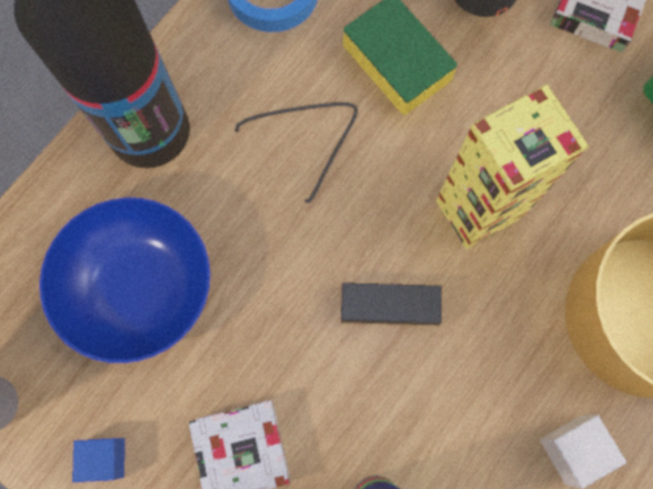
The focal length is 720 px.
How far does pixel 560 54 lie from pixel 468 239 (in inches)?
9.86

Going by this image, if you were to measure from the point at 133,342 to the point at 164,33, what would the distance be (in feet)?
1.130

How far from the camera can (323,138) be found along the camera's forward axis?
0.772 m

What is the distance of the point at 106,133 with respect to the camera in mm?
680

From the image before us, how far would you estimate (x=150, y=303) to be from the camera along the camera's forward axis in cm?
72.4

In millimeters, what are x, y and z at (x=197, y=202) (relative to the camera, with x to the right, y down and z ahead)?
(-135, -44, 754)

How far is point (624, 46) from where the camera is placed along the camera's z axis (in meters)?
0.783

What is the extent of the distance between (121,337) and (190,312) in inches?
2.91

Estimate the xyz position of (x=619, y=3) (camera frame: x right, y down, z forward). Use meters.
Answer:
(0.320, -0.263, 0.781)

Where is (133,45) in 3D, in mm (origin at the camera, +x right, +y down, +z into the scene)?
(-151, -156, 569)

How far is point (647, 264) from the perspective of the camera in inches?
28.81

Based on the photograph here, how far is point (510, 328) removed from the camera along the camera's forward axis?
0.720 metres

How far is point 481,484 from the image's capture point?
682mm

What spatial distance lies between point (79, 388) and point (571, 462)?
0.474 meters

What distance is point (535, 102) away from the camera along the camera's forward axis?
22.32 inches

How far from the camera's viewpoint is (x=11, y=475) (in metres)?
0.687

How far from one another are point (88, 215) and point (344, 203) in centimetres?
25.6
